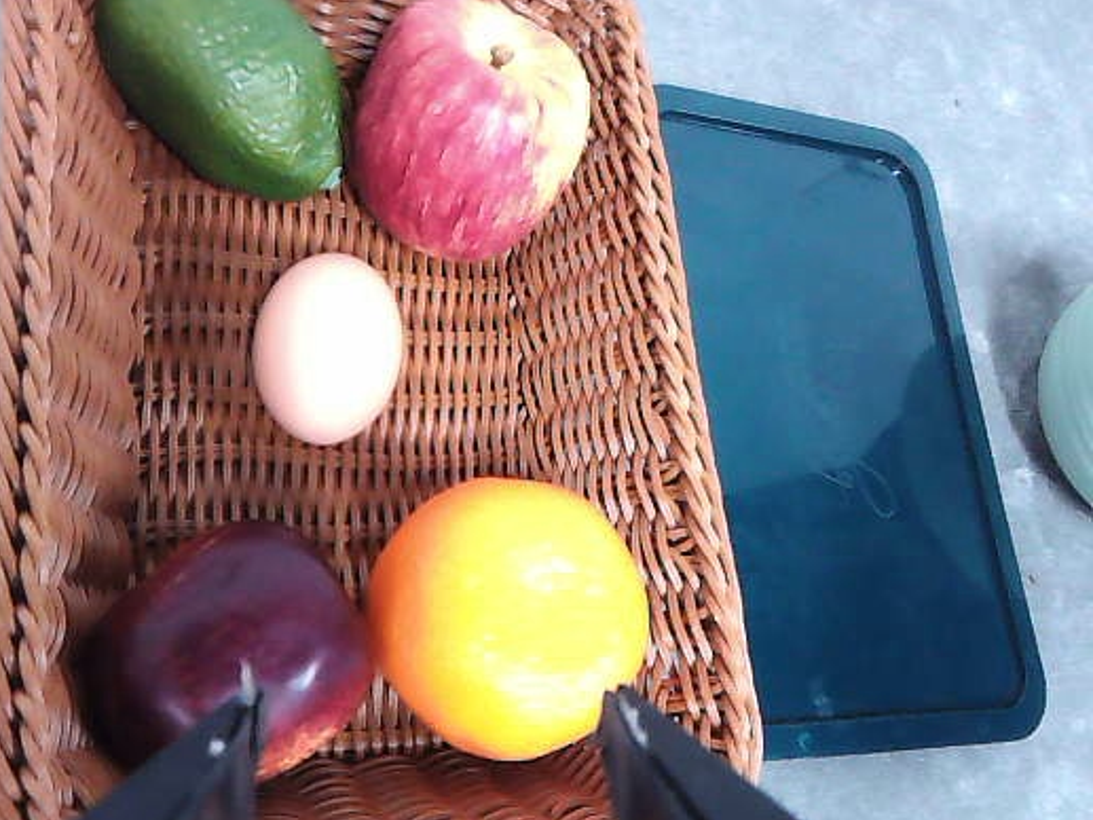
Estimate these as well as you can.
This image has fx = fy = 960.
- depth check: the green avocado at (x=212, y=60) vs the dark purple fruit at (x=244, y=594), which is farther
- the green avocado
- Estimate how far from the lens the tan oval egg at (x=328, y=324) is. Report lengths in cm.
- ~27.0cm
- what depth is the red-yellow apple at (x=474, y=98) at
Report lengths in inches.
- ~10.7in
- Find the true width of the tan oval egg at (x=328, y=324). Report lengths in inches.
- ~1.6in
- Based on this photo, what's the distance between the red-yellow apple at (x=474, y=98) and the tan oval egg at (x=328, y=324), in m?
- ~0.076m
